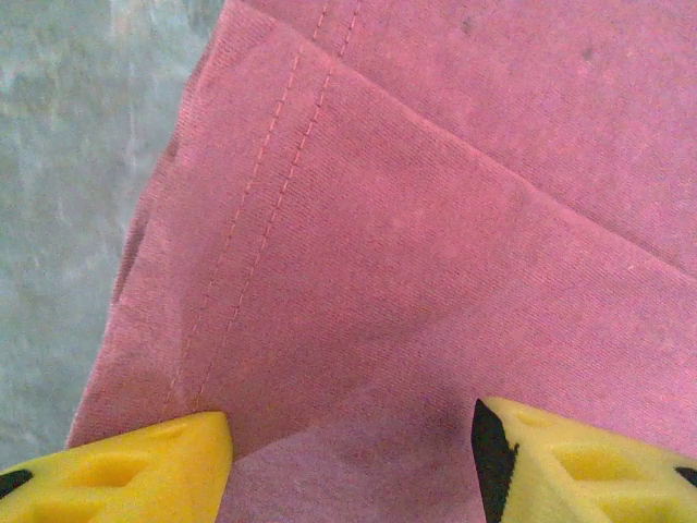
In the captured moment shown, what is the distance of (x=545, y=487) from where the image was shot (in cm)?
6.1

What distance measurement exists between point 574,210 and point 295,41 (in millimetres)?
73

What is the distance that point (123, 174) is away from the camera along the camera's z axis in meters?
0.09

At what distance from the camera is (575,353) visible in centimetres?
10.6

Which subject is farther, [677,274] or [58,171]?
[677,274]

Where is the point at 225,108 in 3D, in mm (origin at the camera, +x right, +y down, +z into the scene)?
(-23, -31, 85)

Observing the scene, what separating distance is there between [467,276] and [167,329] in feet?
0.22

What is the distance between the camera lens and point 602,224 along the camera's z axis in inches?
4.03

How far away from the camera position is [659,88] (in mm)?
98

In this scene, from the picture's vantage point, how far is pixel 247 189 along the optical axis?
88 millimetres

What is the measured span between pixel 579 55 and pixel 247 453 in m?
0.12

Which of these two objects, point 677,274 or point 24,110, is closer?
point 24,110

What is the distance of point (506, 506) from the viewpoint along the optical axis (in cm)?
7.5

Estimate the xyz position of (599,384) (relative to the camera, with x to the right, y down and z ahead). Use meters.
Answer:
(0.066, 0.031, 0.109)

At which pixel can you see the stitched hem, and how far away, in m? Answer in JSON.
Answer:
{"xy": [261, 218], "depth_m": 0.089}

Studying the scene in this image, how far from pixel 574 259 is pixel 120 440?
0.10 meters

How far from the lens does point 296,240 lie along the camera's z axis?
91mm
